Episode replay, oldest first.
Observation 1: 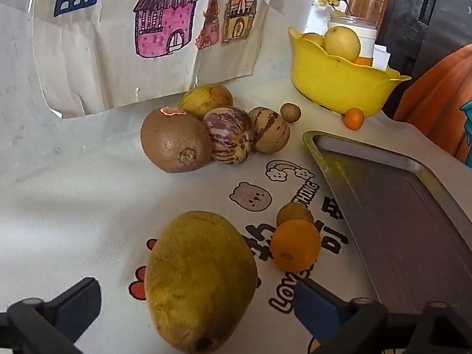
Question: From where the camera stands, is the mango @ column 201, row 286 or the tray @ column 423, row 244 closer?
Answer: mango

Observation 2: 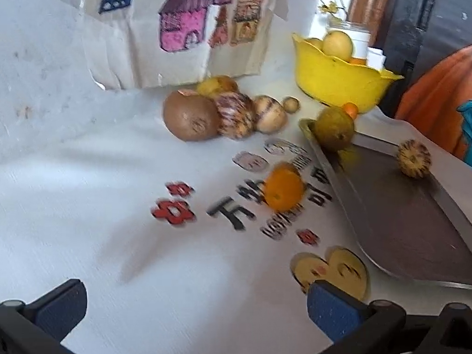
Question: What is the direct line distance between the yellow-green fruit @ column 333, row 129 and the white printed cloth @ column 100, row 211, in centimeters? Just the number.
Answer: 29

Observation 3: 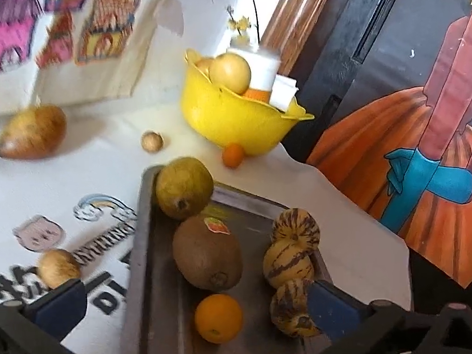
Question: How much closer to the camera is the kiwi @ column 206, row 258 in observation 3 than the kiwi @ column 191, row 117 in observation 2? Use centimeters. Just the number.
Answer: 8

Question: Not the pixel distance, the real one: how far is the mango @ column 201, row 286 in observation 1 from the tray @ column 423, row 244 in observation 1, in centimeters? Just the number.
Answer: 26

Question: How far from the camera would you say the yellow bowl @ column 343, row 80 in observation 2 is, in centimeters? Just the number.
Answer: 52

